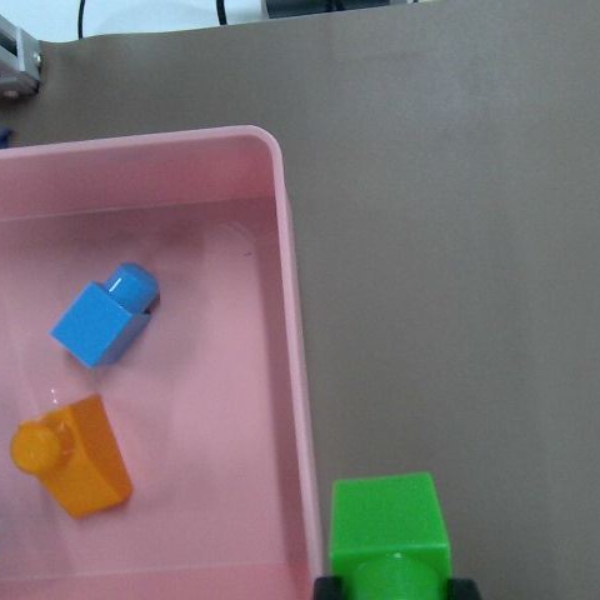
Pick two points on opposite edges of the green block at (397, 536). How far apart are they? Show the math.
Actual span ≈ 3.1 cm
Opposite edges: (330, 536), (446, 536)
Apparent span = 446 - 330 = 116 px
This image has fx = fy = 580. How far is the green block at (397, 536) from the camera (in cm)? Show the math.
Distance from the camera = focal length × actual span / apparent span = 580 × 3.1 / 116 = 15.5 cm
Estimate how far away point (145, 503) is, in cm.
35.2
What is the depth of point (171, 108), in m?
0.355
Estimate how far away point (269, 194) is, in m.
0.348
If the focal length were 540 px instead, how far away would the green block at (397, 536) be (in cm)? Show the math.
Distance from the camera = focal length × actual span / apparent span = 540 × 3.1 / 116 = 14.4 cm
